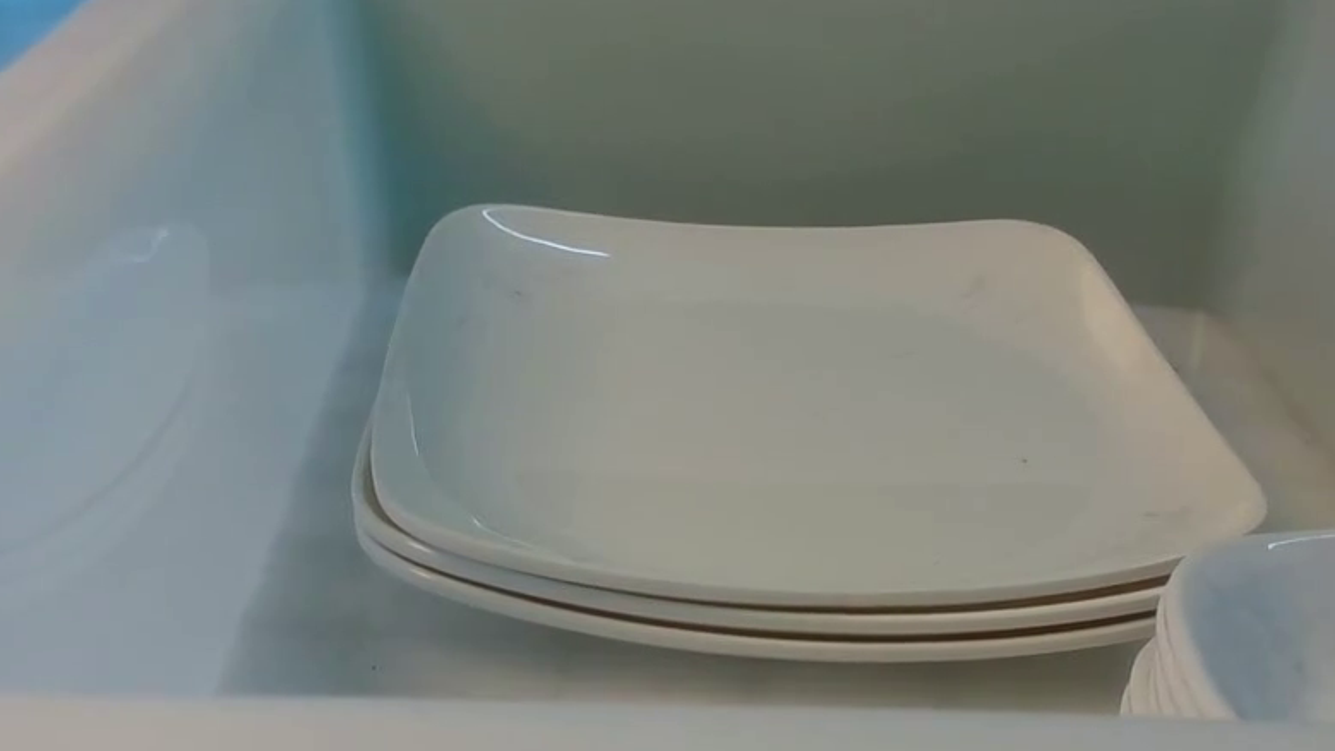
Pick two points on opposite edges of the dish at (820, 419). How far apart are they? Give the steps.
Physical size ~ 24.9 cm
Edge pixels: (377, 400), (1210, 423)
Size in pixels = sqrt((1210 - 377)**2 + (423 - 400)**2) = 833 px
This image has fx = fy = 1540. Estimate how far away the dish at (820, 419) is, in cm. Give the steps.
Distance from the camera = focal length * physical size / size in pixels = 1540 * 24.9 / 833 = 46.0 cm
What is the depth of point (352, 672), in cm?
37.3
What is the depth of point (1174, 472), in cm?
45.6
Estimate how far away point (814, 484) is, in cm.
45.1
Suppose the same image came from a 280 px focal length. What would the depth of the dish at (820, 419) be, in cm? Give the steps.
Distance from the camera = focal length * physical size / size in pixels = 280 * 24.9 / 833 = 8.4 cm
